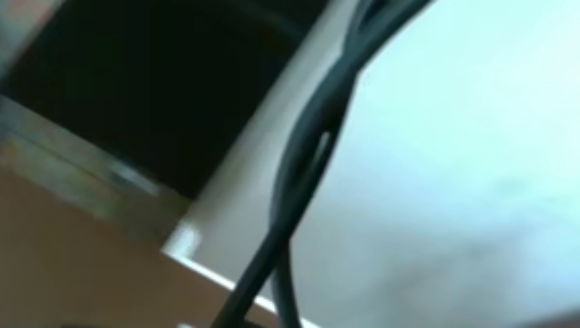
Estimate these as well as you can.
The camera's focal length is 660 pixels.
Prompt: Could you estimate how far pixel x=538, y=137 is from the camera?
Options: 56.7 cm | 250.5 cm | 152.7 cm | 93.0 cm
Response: 56.7 cm

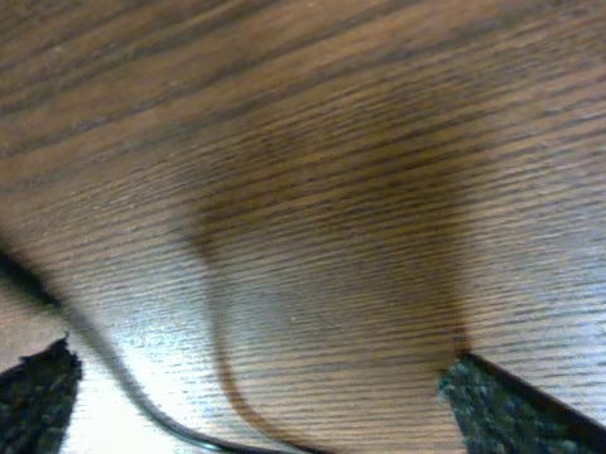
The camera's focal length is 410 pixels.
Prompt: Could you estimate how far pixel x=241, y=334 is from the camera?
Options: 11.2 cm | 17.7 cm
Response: 11.2 cm

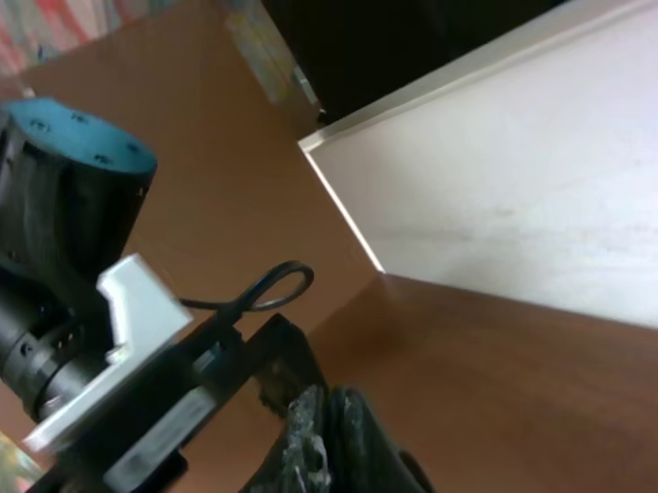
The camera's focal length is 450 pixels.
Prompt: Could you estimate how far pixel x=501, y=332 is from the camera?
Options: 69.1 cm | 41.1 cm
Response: 69.1 cm

